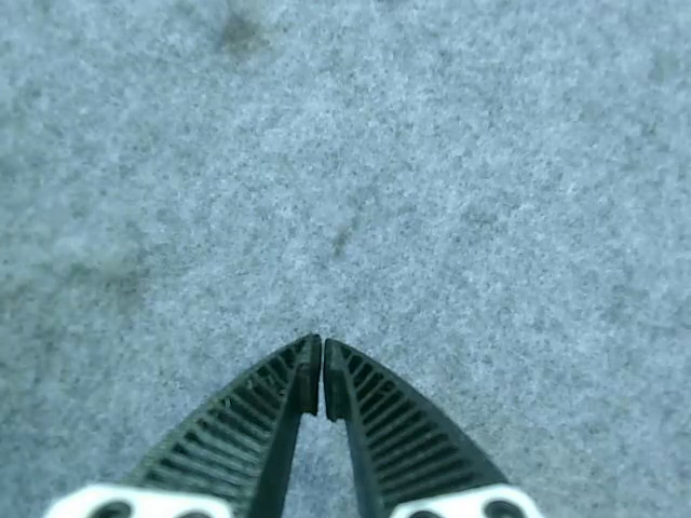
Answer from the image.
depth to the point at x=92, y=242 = 6 inches.
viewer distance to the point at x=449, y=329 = 6 inches.
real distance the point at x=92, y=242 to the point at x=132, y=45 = 3 inches.
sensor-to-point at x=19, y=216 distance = 6 inches.
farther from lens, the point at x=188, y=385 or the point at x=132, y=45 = The point at x=132, y=45.
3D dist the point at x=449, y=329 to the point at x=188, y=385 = 3 inches.
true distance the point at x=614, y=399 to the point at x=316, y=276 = 4 inches.
